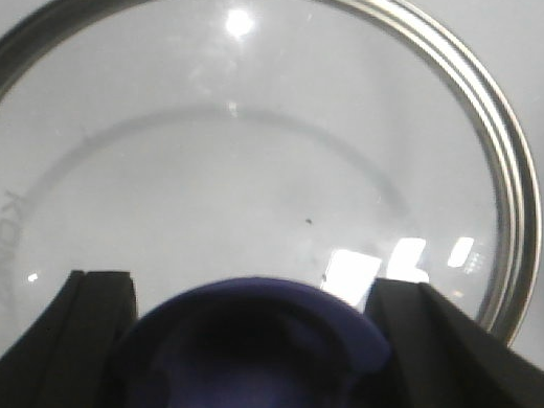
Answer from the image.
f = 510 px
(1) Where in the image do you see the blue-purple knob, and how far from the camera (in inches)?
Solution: (257, 355), 3.8 inches
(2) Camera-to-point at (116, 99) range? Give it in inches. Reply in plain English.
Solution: From the viewpoint of this photo, the point at (116, 99) is 7.1 inches away.
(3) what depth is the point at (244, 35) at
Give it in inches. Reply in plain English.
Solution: Seen from the camera, the point at (244, 35) lies at a depth of 7.1 inches.
